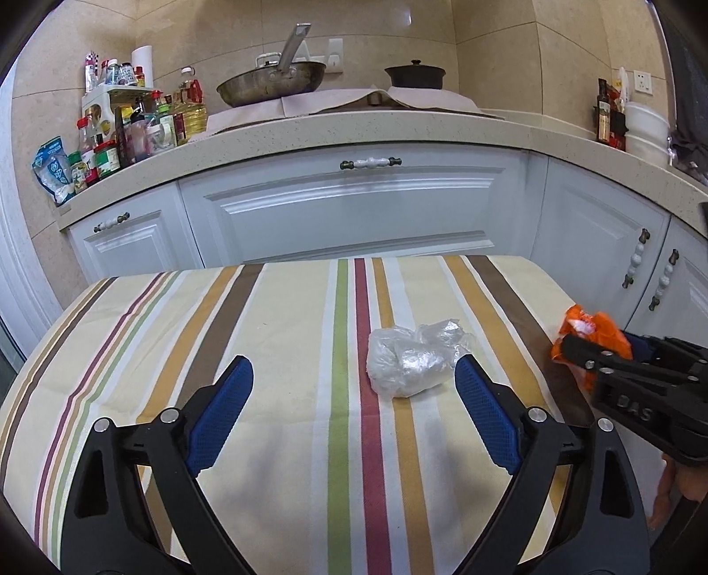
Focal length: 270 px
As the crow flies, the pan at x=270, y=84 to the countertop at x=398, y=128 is 35.7 centimeters.
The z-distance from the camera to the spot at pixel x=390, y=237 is 59.4 centimeters.
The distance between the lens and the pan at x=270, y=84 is 51.4 centimeters.
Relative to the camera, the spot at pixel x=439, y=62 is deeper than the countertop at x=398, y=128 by 35.7 centimeters.
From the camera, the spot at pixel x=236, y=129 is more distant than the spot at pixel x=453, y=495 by 29.4 centimeters.
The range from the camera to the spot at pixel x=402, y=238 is 60.3 centimeters.
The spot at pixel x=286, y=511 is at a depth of 11.0 centimeters.
